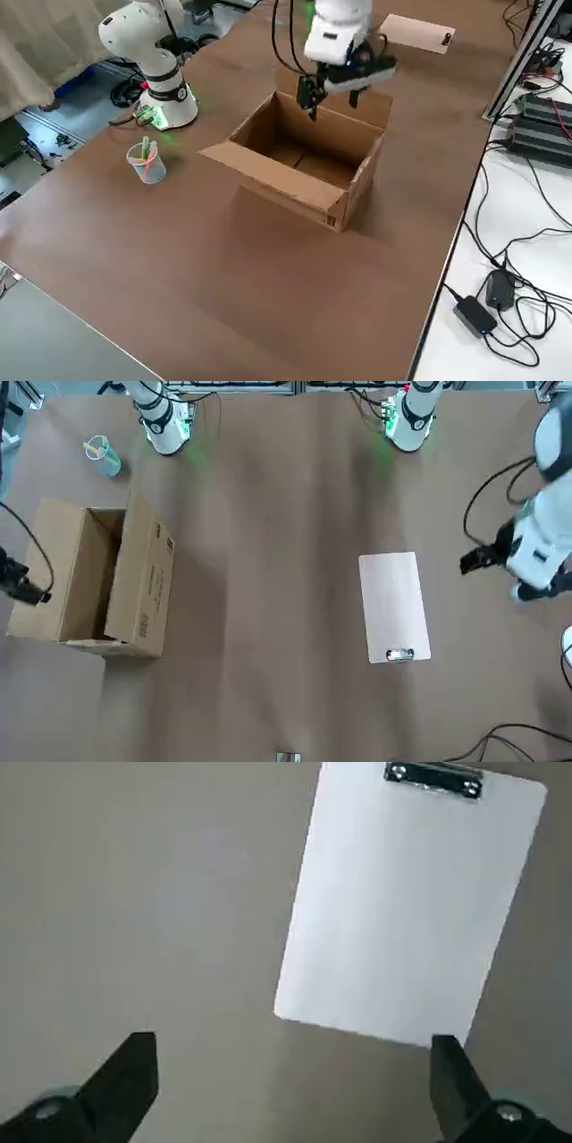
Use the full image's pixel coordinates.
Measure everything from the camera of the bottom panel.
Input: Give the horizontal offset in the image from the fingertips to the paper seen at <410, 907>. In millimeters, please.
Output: right 96 millimeters
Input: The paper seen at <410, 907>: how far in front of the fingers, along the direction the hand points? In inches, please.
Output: 13.5 inches
